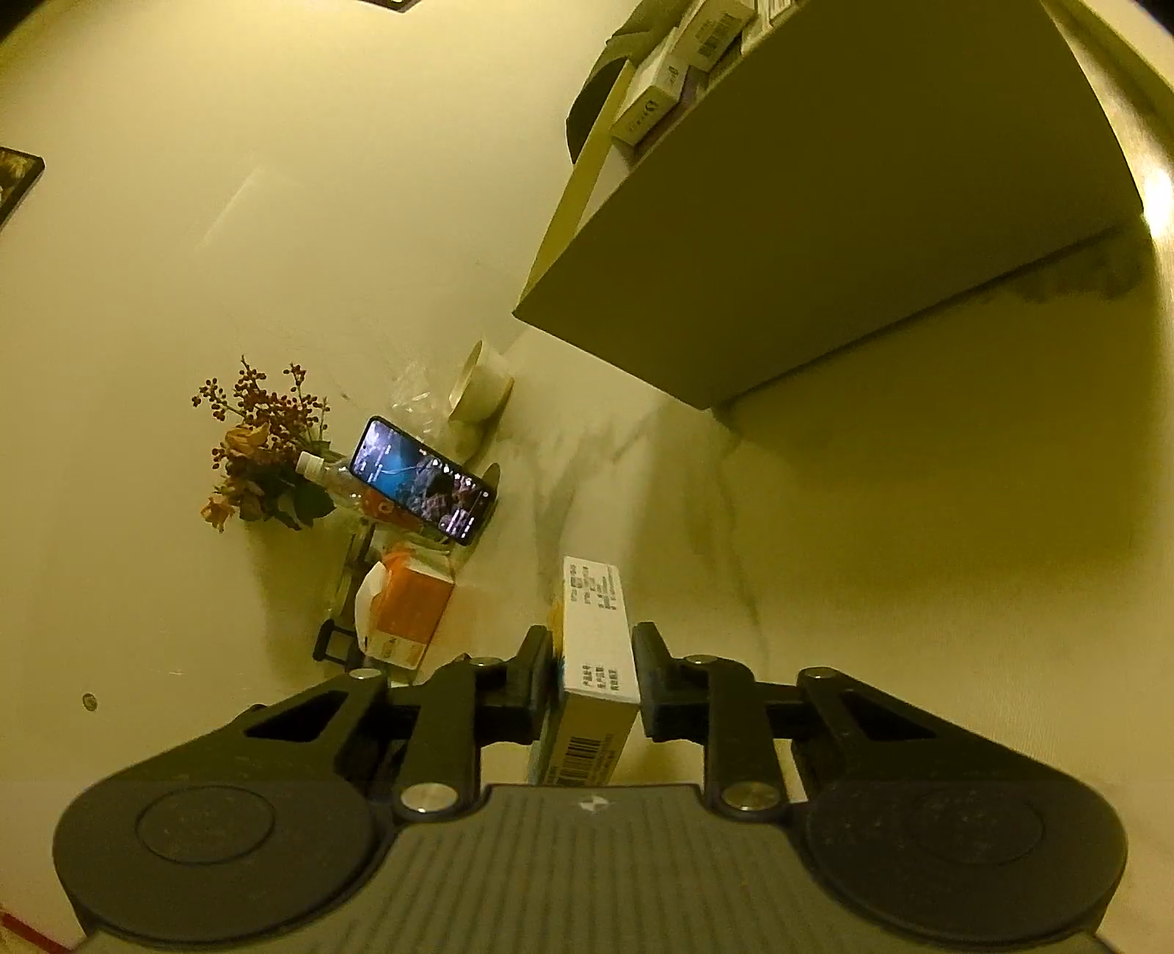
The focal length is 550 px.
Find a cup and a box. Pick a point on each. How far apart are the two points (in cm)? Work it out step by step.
Cup: at (483, 385), depth: about 68.9 cm
Box: at (593, 713), depth: about 10.2 cm
Difference in the image plane: about 24.1 cm
Depth difference = 68.9 - 10.2 = 58.7 cm
Straight-line distance = sqrt(difference in the image plane^2 + depth difference^2) = sqrt(24.1^2 + 58.7^2) = 63.5 cm
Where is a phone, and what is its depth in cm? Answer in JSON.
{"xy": [454, 501], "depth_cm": 58.3}
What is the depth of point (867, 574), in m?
0.17
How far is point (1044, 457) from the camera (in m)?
0.12
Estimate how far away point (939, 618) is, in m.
0.14
